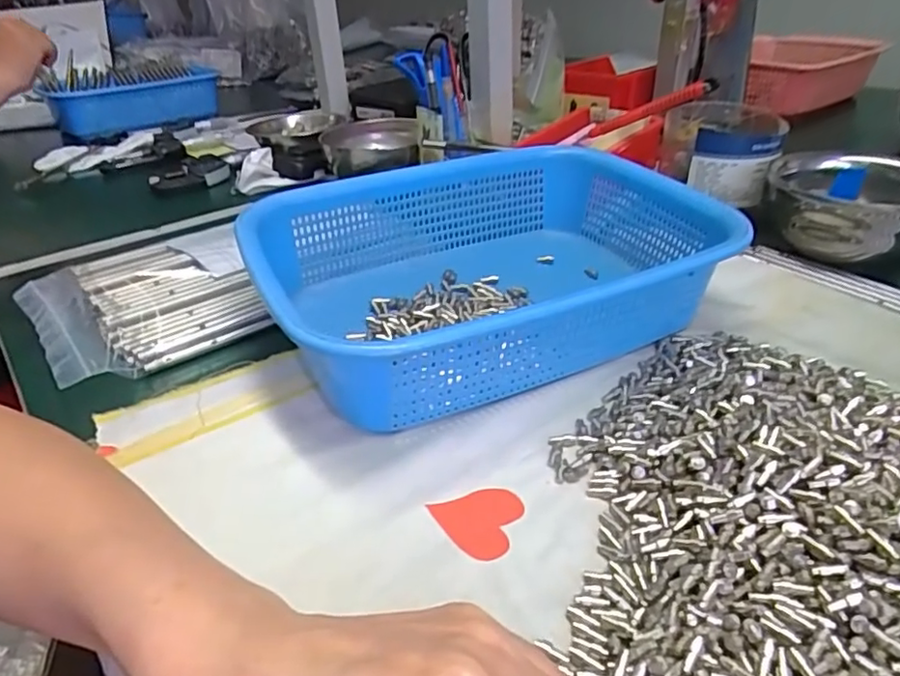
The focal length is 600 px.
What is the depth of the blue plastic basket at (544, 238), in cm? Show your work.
Endpoints: (296, 346), (740, 212)
True size ≈ 30.2 cm
Apparent size = √((740 − 296)² + (346 − 212)²) = 464 px
Depth = focal length × true size ÷ apparent size = 600 × 30.2 ÷ 464 = 39.1 cm
